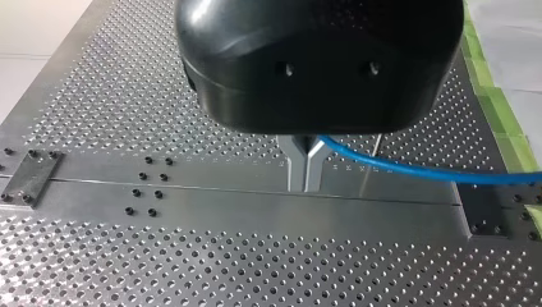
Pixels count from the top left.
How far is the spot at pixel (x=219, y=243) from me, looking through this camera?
roughly 19.3 inches

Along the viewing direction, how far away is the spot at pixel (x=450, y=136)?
roughly 24.4 inches

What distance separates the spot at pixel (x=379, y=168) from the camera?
roughly 22.7 inches

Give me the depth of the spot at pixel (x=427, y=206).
roughly 21.0 inches

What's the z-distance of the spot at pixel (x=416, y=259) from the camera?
roughly 19.0 inches

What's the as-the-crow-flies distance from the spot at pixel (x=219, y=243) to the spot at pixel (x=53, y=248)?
roughly 8.1 inches

